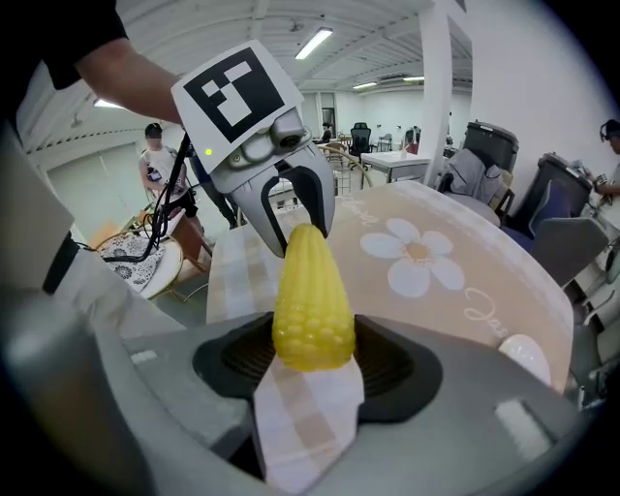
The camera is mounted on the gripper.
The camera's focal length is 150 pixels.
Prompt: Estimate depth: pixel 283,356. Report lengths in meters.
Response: About 0.069 m.

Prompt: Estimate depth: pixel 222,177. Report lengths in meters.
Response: About 0.116 m.

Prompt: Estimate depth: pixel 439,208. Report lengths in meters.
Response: About 0.299 m.

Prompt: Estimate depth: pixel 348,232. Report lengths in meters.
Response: About 0.272 m.

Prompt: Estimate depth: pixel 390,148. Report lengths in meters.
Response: About 4.680 m.

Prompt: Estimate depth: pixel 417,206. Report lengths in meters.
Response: About 0.314 m.

